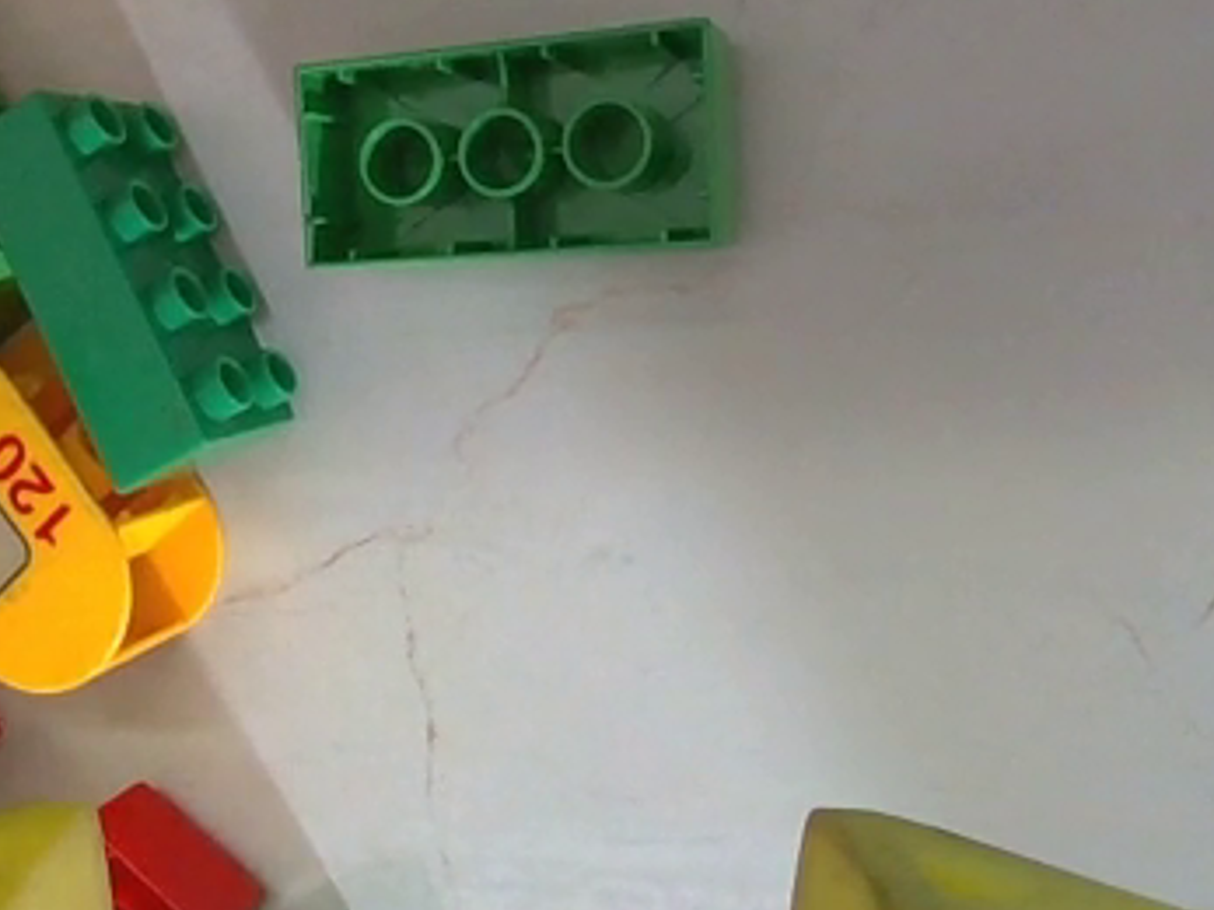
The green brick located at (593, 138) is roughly 3.1 cm across.
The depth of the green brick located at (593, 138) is 20.0 cm.
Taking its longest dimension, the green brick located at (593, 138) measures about 6.5 cm.
